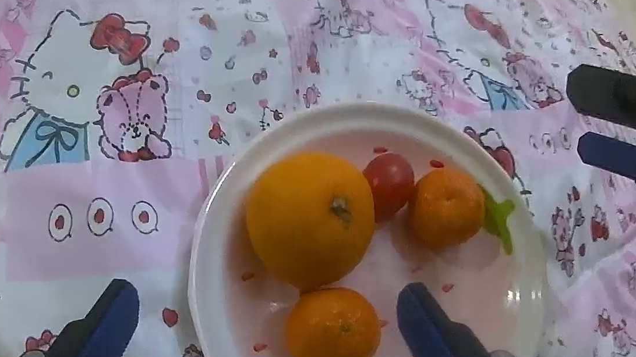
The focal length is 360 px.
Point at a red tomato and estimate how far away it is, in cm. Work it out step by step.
Position in the image: (388, 174)
Edges: (383, 153), (398, 210)
Span in the image = sqrt((398 - 383)^2 + (210 - 153)^2) = 59 px
Real span: about 3.2 cm
Depth = focal length * real span / span in the image = 360 * 3.2 / 59 = 19.5 cm
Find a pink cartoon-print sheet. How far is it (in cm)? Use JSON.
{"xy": [75, 53], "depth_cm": 20.6}
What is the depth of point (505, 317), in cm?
16.5
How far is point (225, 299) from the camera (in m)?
0.159
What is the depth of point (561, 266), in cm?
19.2
